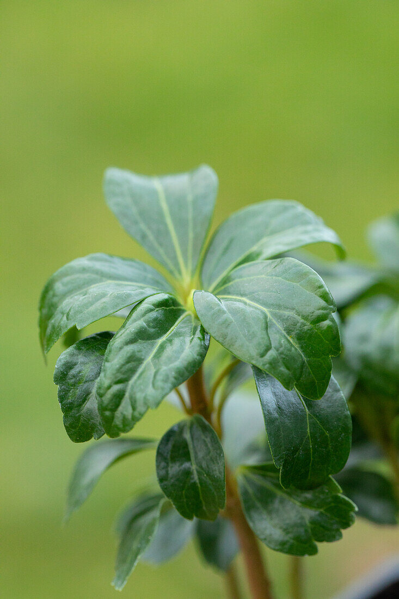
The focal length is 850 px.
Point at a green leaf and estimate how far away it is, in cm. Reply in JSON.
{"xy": [276, 322], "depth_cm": 24.2}
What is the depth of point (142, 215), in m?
0.309
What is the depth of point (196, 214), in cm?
31.0
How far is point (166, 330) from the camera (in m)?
0.252
